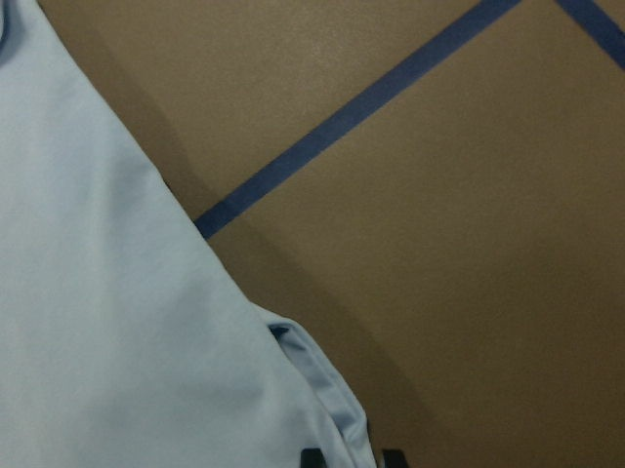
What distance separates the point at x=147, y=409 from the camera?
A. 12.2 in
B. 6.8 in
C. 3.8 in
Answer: B
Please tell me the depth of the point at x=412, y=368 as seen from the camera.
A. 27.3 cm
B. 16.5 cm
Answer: B
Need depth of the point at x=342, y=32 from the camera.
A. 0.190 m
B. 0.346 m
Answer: A
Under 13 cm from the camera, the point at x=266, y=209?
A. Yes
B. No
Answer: B
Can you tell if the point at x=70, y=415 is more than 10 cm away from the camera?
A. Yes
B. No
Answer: A
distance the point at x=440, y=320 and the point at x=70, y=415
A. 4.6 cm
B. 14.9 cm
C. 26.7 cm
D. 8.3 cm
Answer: B
